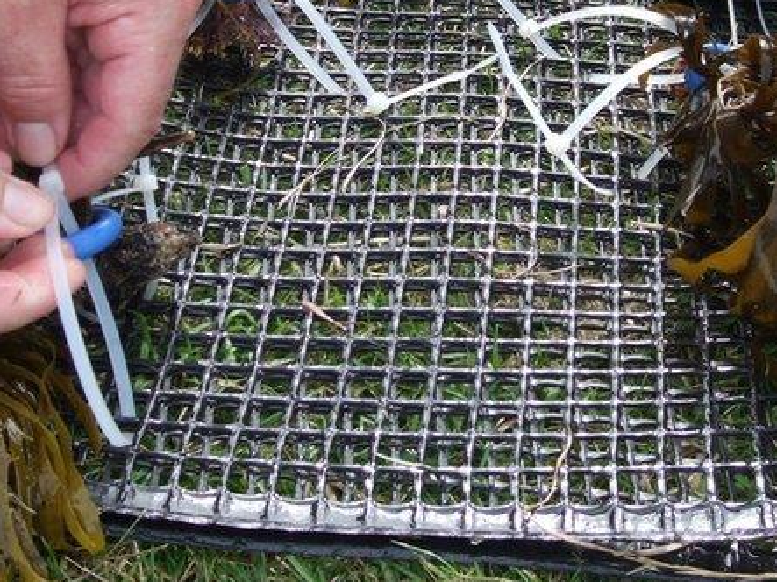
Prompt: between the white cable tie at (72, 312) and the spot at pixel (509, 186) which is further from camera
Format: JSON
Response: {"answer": "spot at pixel (509, 186)"}

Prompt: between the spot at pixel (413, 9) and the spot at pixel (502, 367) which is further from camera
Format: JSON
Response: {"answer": "spot at pixel (413, 9)"}

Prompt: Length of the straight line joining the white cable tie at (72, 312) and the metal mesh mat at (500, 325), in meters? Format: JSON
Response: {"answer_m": 0.17}

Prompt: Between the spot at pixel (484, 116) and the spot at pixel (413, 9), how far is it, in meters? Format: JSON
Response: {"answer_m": 0.08}

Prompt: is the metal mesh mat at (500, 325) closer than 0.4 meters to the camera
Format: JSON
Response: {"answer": false}

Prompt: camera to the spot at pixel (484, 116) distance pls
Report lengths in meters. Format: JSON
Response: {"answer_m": 0.72}

